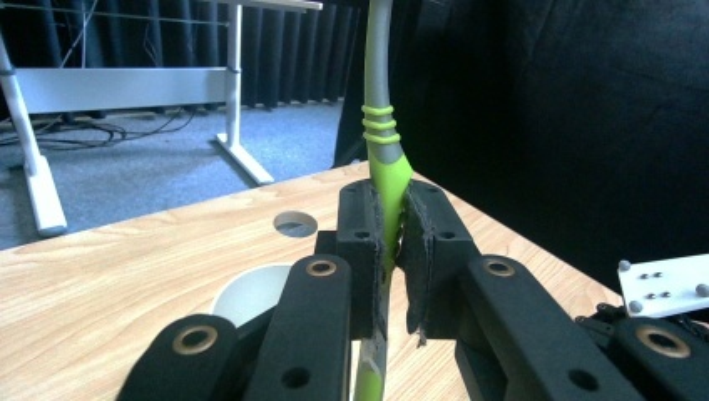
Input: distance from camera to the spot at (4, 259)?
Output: About 1.0 feet.
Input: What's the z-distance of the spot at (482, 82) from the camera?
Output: I'd say 4.1 feet.
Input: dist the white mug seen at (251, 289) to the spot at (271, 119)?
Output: I get 7.0 feet.
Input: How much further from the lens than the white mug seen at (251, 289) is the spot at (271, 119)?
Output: About 6.6 feet.
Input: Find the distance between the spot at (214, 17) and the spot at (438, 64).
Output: My estimate is 3.8 feet.
